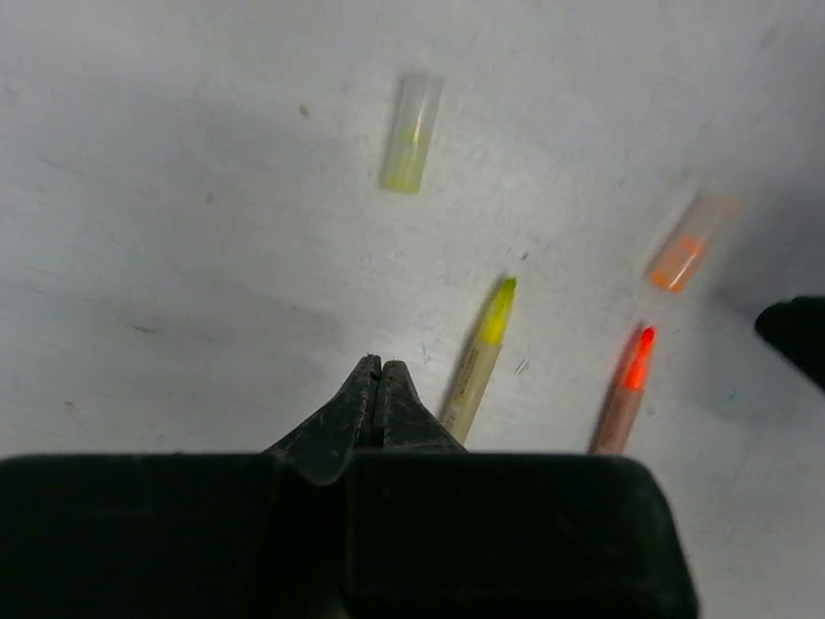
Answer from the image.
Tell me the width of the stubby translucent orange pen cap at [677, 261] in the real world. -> 0.6 inches
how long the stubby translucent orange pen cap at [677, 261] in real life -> 1.7 inches
